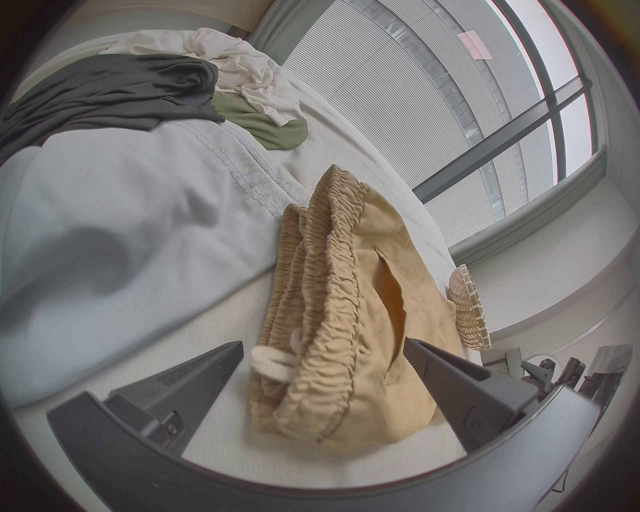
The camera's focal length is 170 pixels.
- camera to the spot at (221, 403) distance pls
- Roughly 0.063 m
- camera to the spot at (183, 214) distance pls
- Roughly 0.076 m
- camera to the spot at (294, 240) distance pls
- Roughly 0.119 m
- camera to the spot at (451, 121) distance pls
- Roughly 0.799 m
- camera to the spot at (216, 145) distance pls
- Roughly 0.095 m
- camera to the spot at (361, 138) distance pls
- Roughly 0.734 m
